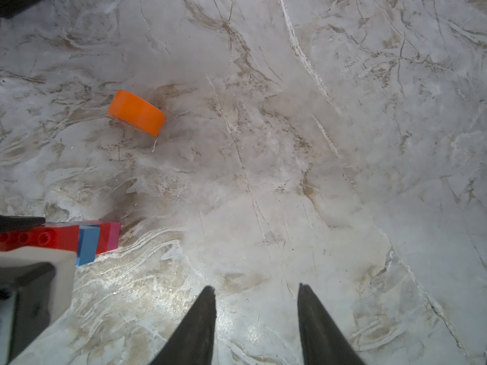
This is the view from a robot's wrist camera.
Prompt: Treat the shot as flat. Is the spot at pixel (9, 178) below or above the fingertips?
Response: above

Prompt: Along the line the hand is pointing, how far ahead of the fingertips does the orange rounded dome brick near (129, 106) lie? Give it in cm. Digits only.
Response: 19.9

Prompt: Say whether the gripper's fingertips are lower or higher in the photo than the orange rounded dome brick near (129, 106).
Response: lower

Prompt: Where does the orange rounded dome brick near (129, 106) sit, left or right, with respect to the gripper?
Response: left

